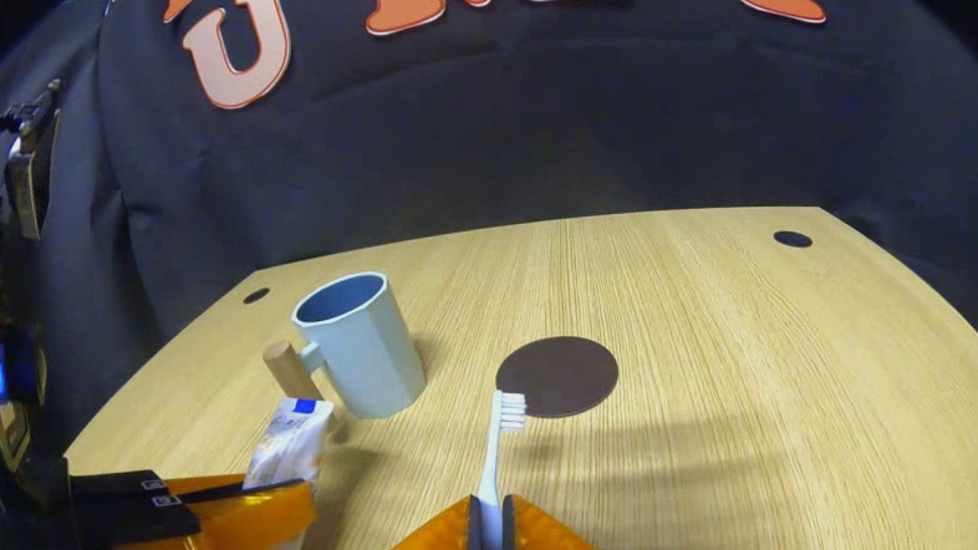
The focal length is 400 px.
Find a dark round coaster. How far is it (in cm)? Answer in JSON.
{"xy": [561, 371], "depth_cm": 28.4}
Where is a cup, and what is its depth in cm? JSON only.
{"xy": [351, 327], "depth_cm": 23.3}
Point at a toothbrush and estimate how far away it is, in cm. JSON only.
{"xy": [507, 402], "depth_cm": 18.2}
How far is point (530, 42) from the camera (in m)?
0.373
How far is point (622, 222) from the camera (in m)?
0.513
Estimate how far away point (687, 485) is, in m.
0.182
